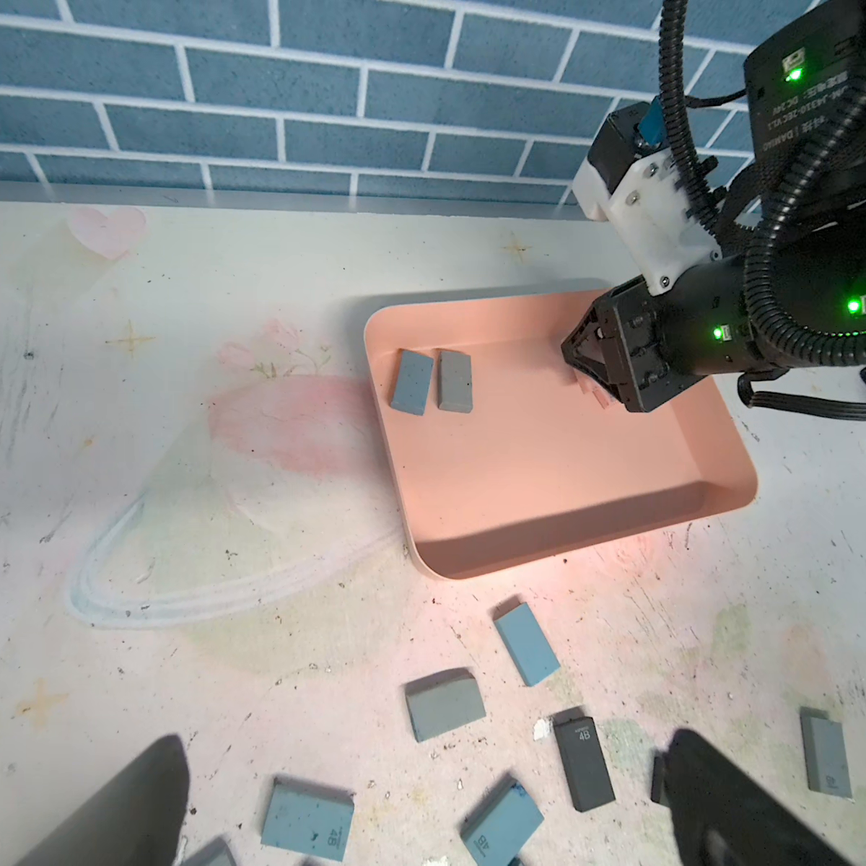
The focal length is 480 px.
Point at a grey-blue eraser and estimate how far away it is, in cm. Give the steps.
Pixel: (415, 365)
Edge pixels: (407, 412), (418, 353)
Size in the image = sqrt((418 - 407)^2 + (412 - 353)^2) = 60 px
Physical size ≈ 4.7 cm
Distance from the camera = focal length * physical size / size in the image = 480 * 4.7 / 60 = 37.6 cm
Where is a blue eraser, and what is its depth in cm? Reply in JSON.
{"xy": [530, 651], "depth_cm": 31.5}
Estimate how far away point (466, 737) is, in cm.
29.7
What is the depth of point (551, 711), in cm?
31.3
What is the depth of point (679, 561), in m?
0.37
